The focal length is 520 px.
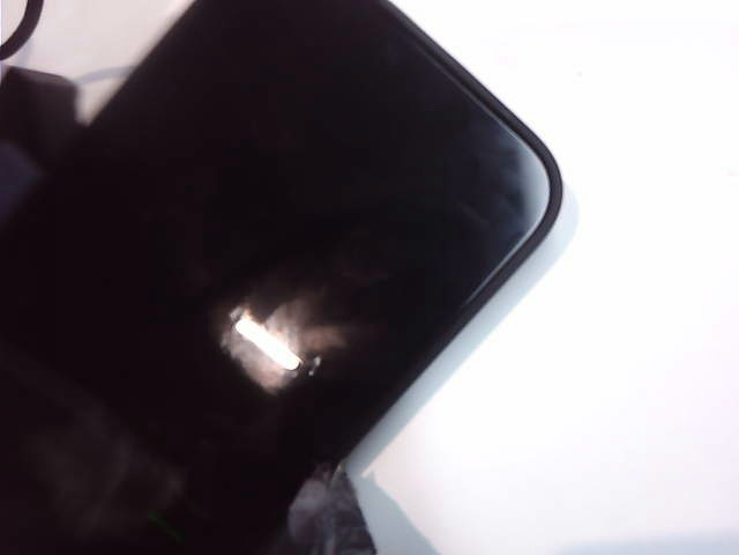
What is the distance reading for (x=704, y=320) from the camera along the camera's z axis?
0.091 meters

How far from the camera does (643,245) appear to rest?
97 mm

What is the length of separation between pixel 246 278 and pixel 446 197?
1.75 inches

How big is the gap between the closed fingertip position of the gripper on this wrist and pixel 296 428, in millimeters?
14

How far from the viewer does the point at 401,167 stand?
0.107 meters

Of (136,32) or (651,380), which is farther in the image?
(136,32)

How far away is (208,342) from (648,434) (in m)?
0.085

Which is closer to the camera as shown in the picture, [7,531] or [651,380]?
[651,380]

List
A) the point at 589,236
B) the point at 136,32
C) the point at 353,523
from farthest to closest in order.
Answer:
the point at 136,32 > the point at 589,236 > the point at 353,523

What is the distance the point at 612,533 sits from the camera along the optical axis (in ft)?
0.294

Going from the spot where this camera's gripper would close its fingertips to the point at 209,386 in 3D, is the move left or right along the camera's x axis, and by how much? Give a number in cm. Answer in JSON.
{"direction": "left", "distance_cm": 2.6}

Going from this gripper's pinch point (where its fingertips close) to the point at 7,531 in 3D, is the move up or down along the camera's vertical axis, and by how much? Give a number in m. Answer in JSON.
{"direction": "down", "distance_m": 0.019}

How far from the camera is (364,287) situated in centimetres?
10.6

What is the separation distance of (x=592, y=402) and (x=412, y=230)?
4.6 centimetres

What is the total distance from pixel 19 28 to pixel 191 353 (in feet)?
0.499

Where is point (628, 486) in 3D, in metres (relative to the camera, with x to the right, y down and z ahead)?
(0.043, 0.036, 0.090)

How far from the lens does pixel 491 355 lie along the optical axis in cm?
10.3

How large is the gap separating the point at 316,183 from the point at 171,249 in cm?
3.5

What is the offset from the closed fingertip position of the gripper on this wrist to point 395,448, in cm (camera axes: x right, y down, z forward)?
(1.3, -0.2, 1.1)

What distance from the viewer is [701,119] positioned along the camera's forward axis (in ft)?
0.321

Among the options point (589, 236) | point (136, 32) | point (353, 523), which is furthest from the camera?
point (136, 32)

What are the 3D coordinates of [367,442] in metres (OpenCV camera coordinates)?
(-0.002, 0.034, 0.107)

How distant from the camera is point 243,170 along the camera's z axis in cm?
11.3

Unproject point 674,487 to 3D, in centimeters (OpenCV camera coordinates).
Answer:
(5.0, 3.5, 8.8)

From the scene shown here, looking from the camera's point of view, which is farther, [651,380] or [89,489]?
[89,489]

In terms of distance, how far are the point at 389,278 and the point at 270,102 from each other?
1.83 inches

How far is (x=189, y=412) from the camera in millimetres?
110
